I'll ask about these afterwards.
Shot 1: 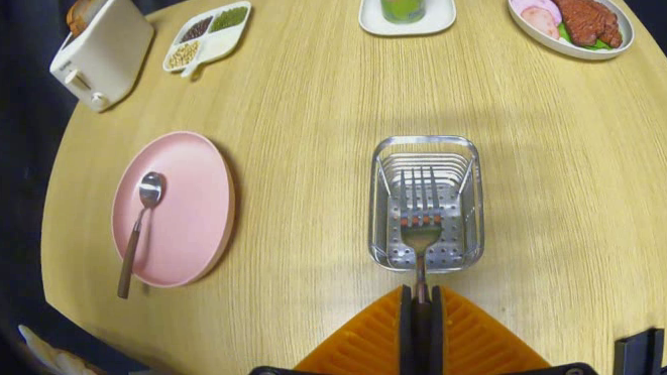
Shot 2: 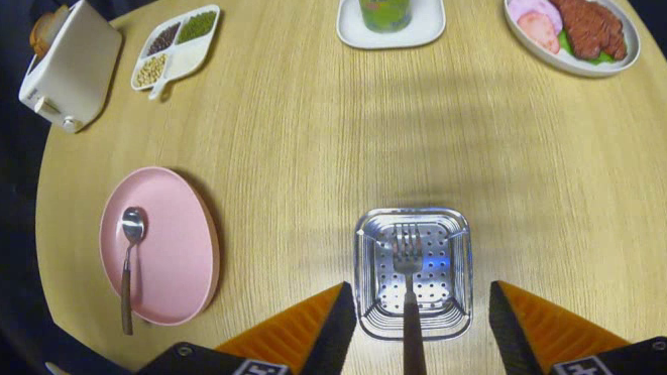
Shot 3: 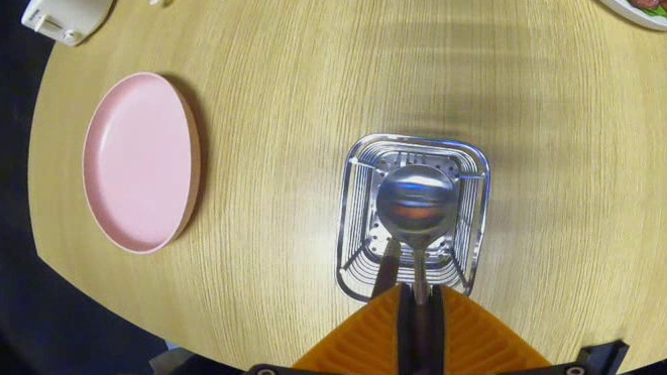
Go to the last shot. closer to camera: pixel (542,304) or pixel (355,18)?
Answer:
Looking at pixel (542,304) and pixel (355,18), the camera sits closer to pixel (542,304).
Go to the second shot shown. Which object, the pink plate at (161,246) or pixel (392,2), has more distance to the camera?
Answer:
Between the pink plate at (161,246) and pixel (392,2), the object deeper in the scene is the pink plate at (161,246).
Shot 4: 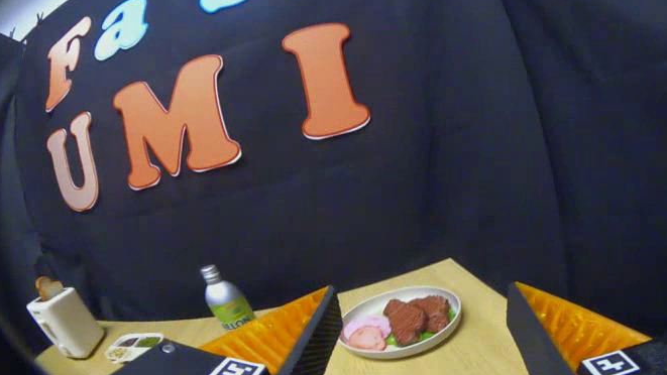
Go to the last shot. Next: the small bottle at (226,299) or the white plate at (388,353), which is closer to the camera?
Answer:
Measured from the camera, the closer of the small bottle at (226,299) and the white plate at (388,353) is the white plate.
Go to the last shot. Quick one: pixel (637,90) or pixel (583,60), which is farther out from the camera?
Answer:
Comparing pixel (637,90) and pixel (583,60), the more distant object is pixel (583,60).
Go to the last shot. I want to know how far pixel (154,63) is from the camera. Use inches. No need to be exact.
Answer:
Looking through the camera, pixel (154,63) is about 29 inches away.
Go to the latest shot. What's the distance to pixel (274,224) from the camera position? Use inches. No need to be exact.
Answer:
The range from the camera to pixel (274,224) is 31 inches.
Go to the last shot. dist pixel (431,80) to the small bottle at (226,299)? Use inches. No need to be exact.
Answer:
The segment joining pixel (431,80) and the small bottle at (226,299) has a length of 27 inches.
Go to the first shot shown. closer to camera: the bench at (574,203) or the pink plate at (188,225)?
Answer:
Of the bench at (574,203) and the pink plate at (188,225), the one in front from the camera's view is the bench.
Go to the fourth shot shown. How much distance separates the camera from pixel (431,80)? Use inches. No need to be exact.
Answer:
The camera is separated from pixel (431,80) by 29 inches.
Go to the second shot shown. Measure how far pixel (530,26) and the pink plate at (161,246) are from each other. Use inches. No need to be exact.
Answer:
The distance separating pixel (530,26) and the pink plate at (161,246) is roughly 21 inches.
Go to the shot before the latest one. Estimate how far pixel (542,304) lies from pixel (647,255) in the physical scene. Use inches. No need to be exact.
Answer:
From pixel (647,255) to pixel (542,304) it is 5 inches.
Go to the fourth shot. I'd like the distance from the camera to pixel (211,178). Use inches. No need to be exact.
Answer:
From where the picture was taken, pixel (211,178) is about 30 inches away.
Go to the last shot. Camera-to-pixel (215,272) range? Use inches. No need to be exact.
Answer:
As far as I can tell, pixel (215,272) is 19 inches from the camera.
